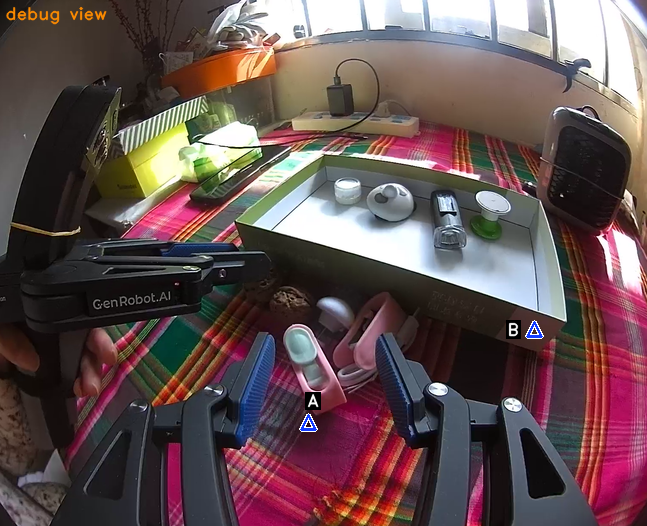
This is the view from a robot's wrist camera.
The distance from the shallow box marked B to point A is 141 millimetres.
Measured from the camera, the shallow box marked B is 114 millimetres away.
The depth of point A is 122 millimetres.
